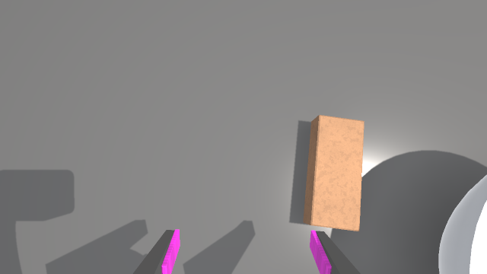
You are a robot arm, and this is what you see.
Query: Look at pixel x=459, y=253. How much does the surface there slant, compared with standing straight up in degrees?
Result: ~12 degrees.
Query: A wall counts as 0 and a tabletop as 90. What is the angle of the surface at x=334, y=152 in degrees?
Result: ~90 degrees.
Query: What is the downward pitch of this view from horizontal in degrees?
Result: ~78 degrees.
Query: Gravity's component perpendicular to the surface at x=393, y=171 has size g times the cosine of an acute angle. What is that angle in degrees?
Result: ~0 degrees.
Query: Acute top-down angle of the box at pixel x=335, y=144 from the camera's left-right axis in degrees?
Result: ~83 degrees.
